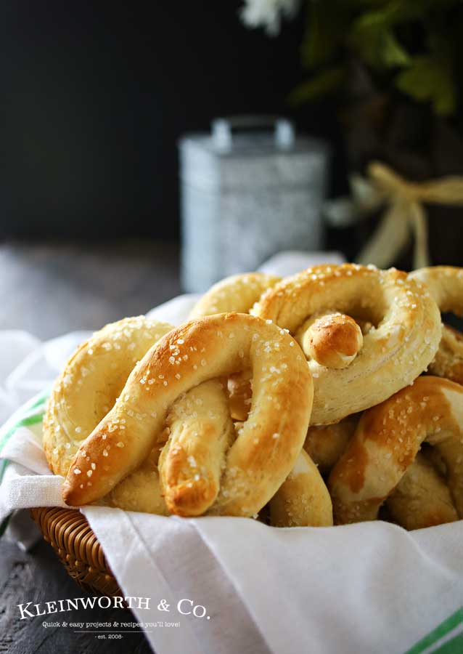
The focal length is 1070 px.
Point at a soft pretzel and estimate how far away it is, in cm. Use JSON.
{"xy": [181, 376], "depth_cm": 48.6}
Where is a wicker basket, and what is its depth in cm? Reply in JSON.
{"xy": [77, 548], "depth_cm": 47.9}
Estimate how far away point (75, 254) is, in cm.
91.5
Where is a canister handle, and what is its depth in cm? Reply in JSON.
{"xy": [249, 123], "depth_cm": 80.3}
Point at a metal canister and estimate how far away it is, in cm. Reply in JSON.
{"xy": [247, 196], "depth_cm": 79.7}
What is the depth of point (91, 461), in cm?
48.0
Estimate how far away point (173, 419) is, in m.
0.488
